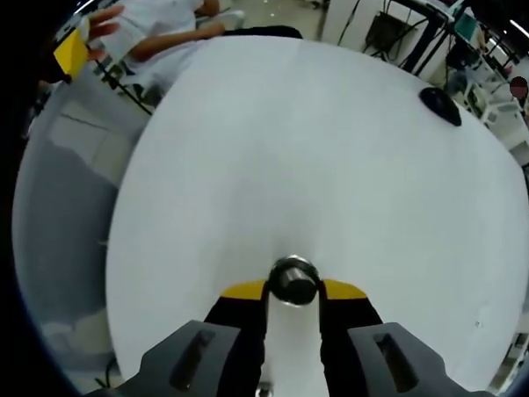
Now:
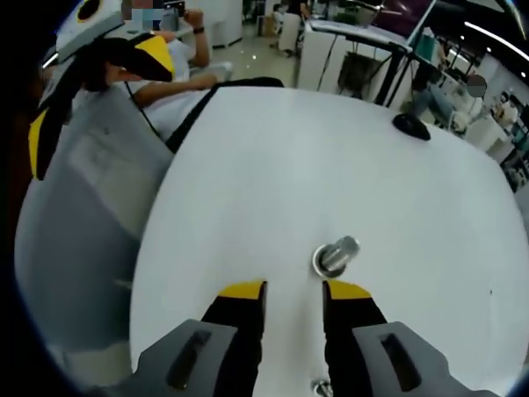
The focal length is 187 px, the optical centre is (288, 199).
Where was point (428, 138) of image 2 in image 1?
[458, 124]
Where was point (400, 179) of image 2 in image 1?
[416, 172]
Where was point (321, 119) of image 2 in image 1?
[327, 78]
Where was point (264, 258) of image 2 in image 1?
[220, 257]
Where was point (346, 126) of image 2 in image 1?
[359, 90]
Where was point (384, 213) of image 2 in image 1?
[384, 218]
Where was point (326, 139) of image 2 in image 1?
[328, 103]
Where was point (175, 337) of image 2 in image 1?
on the gripper
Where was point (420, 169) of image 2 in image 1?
[443, 163]
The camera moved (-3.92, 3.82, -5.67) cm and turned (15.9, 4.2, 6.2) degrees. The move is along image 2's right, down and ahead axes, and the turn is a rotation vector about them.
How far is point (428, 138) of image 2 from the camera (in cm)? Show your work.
In image 1: (458, 124)
Lens distortion: too large to triangulate
Depth ~ 33.8 cm
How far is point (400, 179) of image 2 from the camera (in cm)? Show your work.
In image 1: (416, 172)
Lens distortion: too large to triangulate
Depth ~ 26.5 cm
